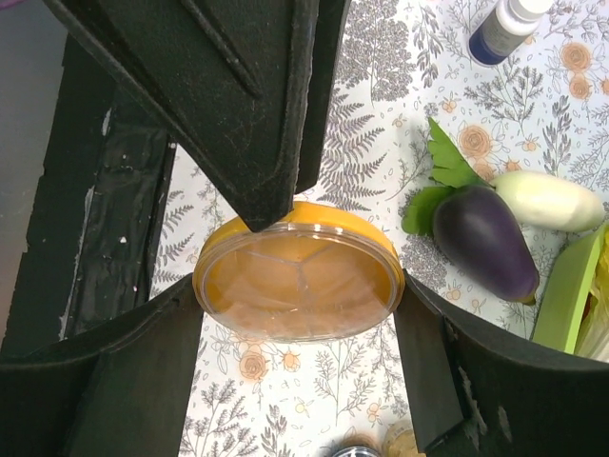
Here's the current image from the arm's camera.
Prompt: Not the length, the width: how wide is the eggplant at (x=477, y=228), in centimeters? Number only.
Response: 6.7

Prompt: Any idea how far the white pill bottle at (x=512, y=19) is from the eggplant at (x=477, y=228), in centimeters? Number only.
Response: 22.5

Prompt: Guess the length of the eggplant at (x=477, y=228). Report lengths in centimeters. Number only.
Response: 12.9

Prompt: what is distance of the eggplant at (x=477, y=228) to the camera
Report lengths in centimeters. Number only.
Response: 35.0

